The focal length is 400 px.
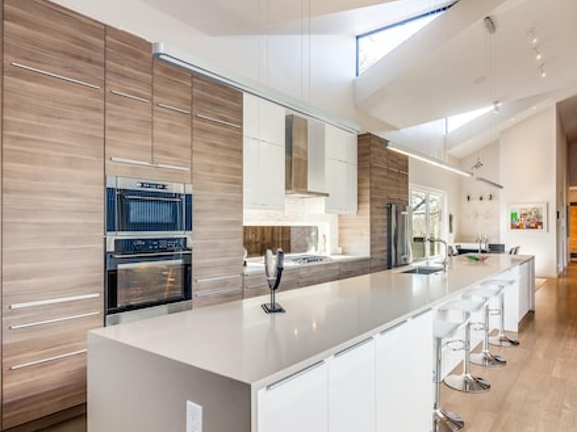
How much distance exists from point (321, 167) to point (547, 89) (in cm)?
523

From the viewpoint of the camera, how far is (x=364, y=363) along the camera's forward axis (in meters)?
1.65

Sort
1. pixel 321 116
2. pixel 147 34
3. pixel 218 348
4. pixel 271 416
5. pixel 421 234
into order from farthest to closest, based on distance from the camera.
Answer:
pixel 421 234, pixel 147 34, pixel 321 116, pixel 218 348, pixel 271 416

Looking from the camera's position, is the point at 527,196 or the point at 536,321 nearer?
the point at 536,321

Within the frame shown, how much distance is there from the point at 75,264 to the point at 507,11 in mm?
4917

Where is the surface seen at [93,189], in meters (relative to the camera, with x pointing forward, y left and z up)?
(2.90, 1.31, 0.17)

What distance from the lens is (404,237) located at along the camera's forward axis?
21.6 ft

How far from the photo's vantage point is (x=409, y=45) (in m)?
5.45

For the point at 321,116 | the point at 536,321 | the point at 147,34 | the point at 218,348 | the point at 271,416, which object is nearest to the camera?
the point at 271,416

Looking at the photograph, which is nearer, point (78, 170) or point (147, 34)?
point (78, 170)

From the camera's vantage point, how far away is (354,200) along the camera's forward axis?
581 centimetres

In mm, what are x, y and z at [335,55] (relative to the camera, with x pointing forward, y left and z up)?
(6192, -742, 2427)

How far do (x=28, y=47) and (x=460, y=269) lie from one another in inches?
150

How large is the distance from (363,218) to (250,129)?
7.78 feet

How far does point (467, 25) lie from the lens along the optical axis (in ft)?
15.1

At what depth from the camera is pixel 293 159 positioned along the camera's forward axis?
489 centimetres

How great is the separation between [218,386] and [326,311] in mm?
905

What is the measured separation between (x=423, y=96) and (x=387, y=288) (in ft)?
15.4

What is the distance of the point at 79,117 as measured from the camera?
9.31ft

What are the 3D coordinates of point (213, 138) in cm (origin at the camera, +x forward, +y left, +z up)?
(375, 66, 69)

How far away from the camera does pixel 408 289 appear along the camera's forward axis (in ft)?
8.74

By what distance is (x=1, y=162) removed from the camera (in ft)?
8.29

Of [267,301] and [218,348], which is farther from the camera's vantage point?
[267,301]
